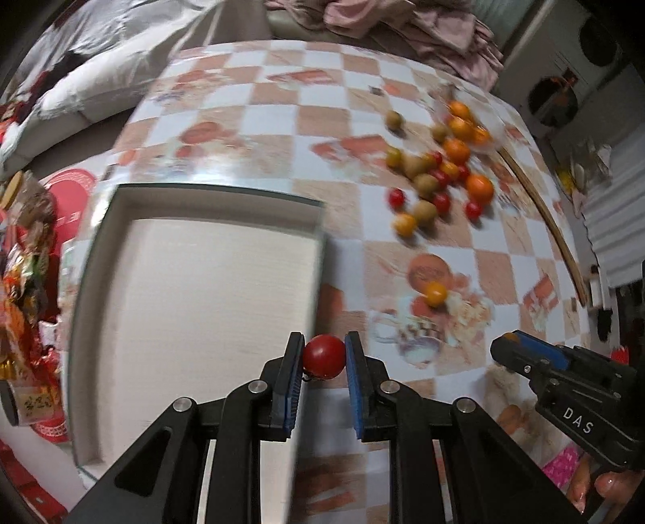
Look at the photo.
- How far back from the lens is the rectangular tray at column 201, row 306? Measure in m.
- About 0.181 metres.
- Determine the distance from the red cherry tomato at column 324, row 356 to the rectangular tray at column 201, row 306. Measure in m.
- About 0.123 metres.
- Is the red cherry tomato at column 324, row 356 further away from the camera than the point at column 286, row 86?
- No.
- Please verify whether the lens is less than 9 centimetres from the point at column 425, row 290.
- No.
